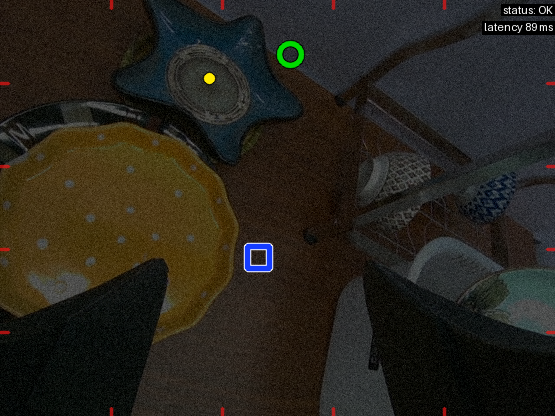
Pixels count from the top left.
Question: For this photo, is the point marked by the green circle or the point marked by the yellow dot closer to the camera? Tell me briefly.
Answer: The point marked by the yellow dot is closer to the camera.

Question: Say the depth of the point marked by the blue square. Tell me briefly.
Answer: The depth is 41.8 centimeters.

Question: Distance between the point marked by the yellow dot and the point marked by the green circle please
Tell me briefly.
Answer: I get 18.3 centimeters.

